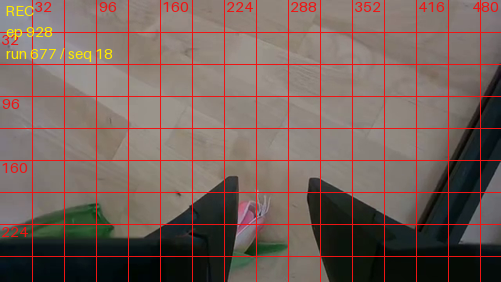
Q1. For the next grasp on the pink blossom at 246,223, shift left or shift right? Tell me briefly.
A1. The pink blossom at 246,223? left.

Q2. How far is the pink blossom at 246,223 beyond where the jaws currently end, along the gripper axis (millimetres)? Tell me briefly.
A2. 72 mm ahead.

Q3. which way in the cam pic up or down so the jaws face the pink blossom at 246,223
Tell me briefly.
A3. Down, in the image.

